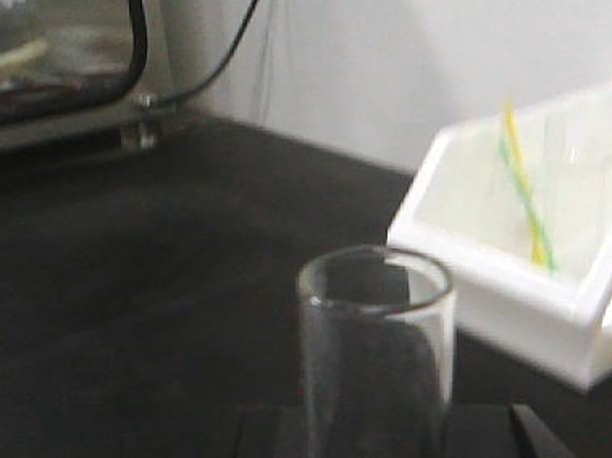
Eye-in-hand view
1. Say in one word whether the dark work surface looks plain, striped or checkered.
Plain
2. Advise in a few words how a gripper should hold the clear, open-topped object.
Gently, keeping it upright
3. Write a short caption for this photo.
Clear glass tube above a black tabletop
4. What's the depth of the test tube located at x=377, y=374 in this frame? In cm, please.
approx. 9.5 centimeters
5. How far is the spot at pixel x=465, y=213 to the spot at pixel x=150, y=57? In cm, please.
approx. 55.6 centimeters
